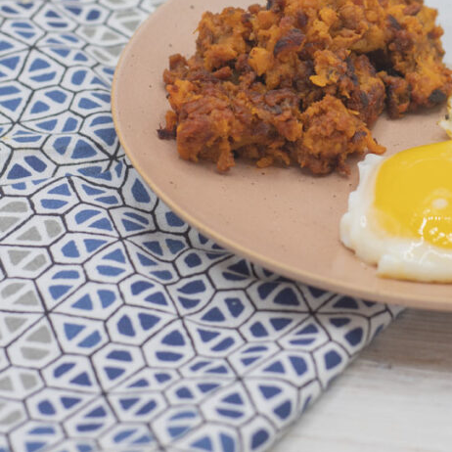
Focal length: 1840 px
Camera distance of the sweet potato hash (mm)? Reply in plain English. The sweet potato hash is at a depth of 470mm.
